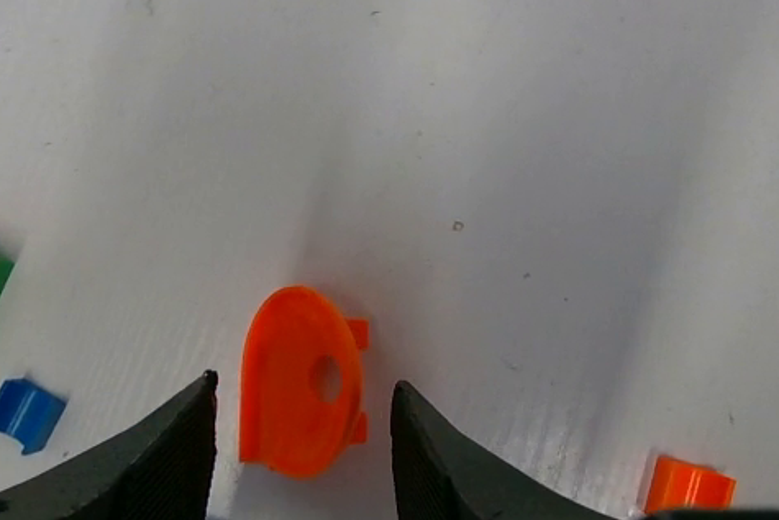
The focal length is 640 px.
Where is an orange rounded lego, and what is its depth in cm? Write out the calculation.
Pixel: (302, 363)
Endpoints: (301, 478), (307, 288)
Apparent span = sqrt((307 - 301)**2 + (478 - 288)**2) = 190 px
Actual span ~ 4.8 cm
Depth = focal length * actual span / apparent span = 640 * 4.8 / 190 = 16.2 cm
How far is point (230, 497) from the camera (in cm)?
18.0
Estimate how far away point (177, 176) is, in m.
0.184
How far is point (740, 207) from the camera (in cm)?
16.8
